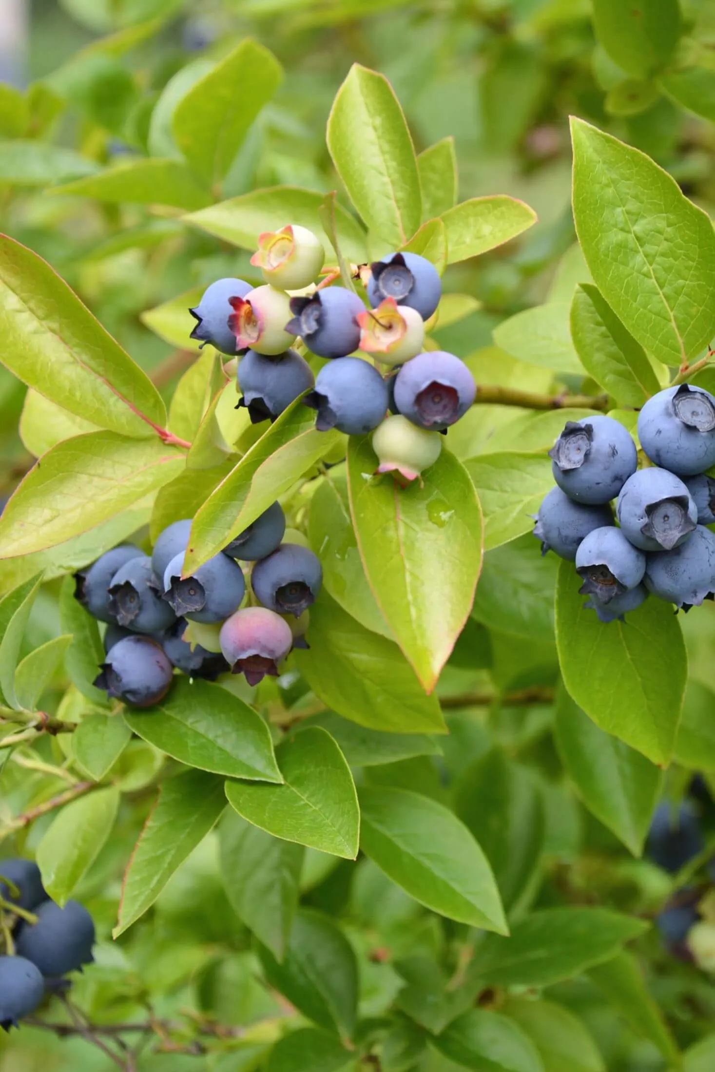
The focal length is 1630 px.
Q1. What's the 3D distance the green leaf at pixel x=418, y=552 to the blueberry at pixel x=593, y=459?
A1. 3.4 cm

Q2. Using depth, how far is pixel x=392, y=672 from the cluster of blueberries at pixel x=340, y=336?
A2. 7.9 cm

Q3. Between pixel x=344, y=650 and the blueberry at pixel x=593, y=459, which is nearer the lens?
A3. The blueberry at pixel x=593, y=459

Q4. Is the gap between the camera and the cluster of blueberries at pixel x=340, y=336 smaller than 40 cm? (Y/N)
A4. Y

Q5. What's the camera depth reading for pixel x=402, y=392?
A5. 27.4 cm

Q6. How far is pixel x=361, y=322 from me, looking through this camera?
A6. 27.3 cm

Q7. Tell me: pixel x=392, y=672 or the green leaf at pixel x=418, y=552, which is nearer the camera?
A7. The green leaf at pixel x=418, y=552

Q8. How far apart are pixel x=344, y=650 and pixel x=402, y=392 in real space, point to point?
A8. 7.1 cm

